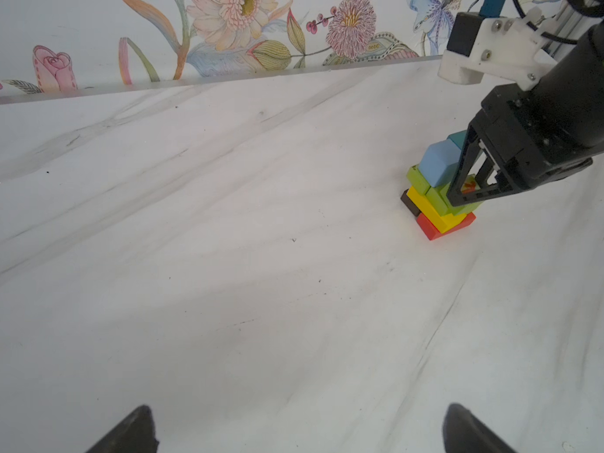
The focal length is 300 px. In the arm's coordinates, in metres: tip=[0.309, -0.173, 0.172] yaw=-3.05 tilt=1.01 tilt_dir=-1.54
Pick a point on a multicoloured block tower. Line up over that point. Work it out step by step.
Multicoloured block tower: pixel (440, 217)
Going straight down, the gripper lands at: (278, 438)
Error right in the picture: about 0.168 m
Error up in the picture: about 0.191 m
Picture right, in the arm's axes = (cos(yaw), sin(yaw)) = (cos(-3.05), sin(-3.05)) = (-0.996, -0.091)
Picture up, in the arm's axes = (-sin(yaw), cos(yaw)) = (0.091, -0.996)
Move = error right * picture right + error up * picture up = 0.168 * (-0.996, -0.091) + 0.191 * (0.091, -0.996) = (-0.150, -0.206) m
New position = tip + move = (0.309, -0.173) + (-0.150, -0.206) = (0.159, -0.379) m
Distance to move = sqrt((-0.150)^2 + (-0.206)^2) = 0.255 m
Lined up before moving (within 0.02 m)? 0.255 >= 0.02, so no
